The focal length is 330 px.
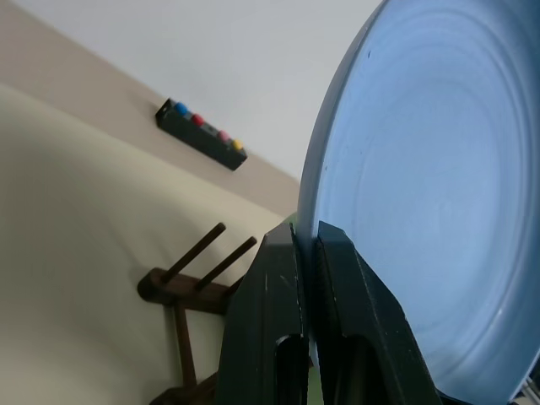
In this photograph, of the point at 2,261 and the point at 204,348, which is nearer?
the point at 2,261

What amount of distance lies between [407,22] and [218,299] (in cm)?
29.1

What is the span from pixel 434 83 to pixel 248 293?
123 mm

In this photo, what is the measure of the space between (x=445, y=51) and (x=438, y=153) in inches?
1.67

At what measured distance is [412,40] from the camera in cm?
12.5

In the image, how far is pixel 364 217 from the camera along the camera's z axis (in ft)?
0.41

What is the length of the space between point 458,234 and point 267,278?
141 mm

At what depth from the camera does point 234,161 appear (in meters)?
0.63

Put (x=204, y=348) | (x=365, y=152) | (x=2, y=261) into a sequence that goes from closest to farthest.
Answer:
1. (x=365, y=152)
2. (x=2, y=261)
3. (x=204, y=348)

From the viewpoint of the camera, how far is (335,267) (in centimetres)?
7.3

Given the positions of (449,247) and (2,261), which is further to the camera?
(2,261)

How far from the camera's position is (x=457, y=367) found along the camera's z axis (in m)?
0.17

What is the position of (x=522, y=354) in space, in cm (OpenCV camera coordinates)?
(14.0, 8.4, 18.2)

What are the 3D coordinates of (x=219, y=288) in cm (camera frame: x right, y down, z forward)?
(-5.3, 9.0, 35.3)

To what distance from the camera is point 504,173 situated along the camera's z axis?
0.615 ft

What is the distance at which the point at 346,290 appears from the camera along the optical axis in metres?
0.07

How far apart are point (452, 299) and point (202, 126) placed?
1.583 ft

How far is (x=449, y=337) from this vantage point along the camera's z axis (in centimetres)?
17.6

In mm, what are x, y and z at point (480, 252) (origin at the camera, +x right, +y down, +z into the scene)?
(120, 28, 188)

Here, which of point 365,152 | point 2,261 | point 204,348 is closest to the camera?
point 365,152

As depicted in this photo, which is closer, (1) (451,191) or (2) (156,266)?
(1) (451,191)

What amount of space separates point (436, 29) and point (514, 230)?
0.453 ft

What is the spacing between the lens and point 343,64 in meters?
0.10
